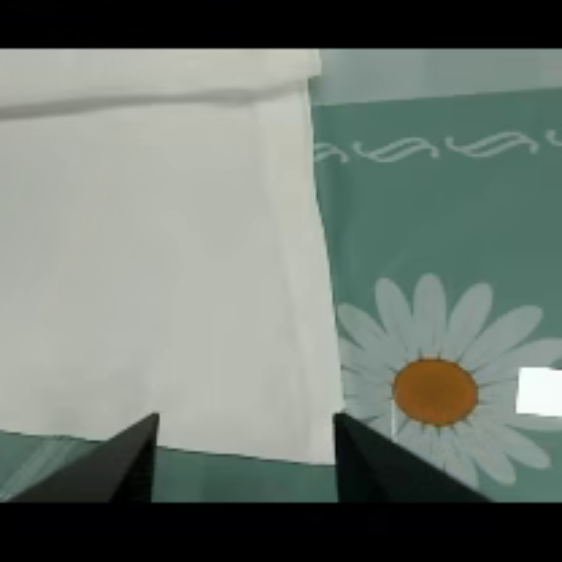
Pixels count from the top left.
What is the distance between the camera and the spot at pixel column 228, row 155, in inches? 10.9 inches
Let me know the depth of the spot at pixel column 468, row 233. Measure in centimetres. 26.6 centimetres
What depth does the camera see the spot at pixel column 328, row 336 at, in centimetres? 30.6 centimetres
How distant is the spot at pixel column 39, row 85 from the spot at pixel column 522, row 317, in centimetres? 24.1 centimetres
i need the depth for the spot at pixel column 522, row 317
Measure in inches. 10.9 inches
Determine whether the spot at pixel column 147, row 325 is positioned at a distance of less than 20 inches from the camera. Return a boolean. True
